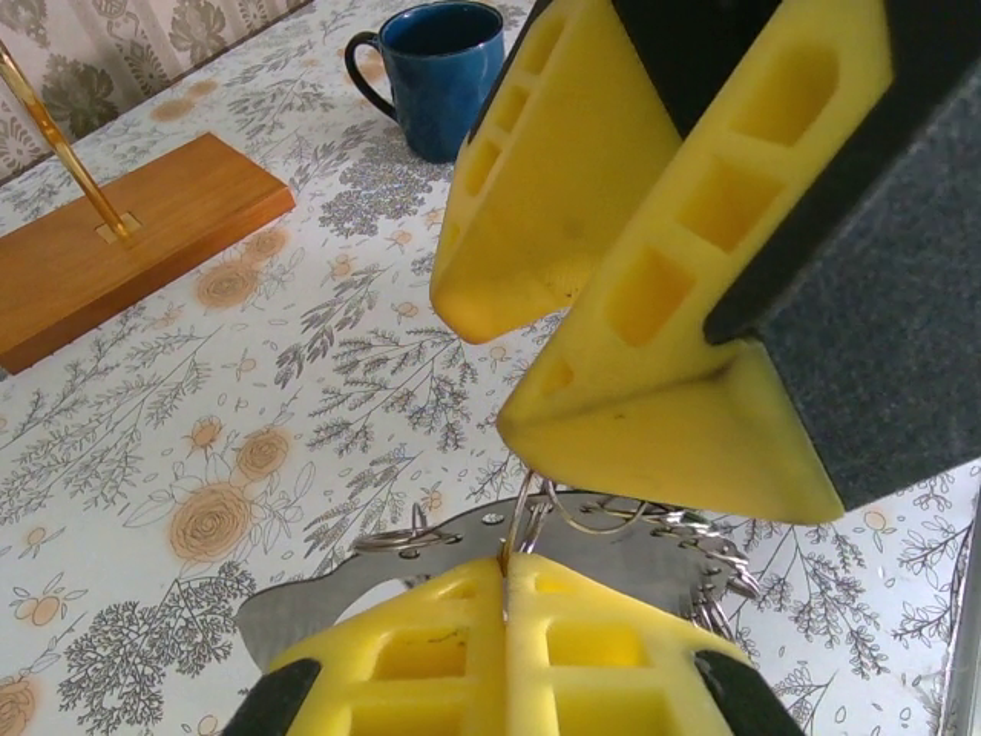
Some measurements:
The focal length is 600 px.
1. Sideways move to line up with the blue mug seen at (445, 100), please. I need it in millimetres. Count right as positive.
-39
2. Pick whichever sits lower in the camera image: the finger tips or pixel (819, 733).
Pixel (819, 733)
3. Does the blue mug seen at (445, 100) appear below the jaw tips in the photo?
No
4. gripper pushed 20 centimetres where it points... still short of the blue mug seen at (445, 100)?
Yes
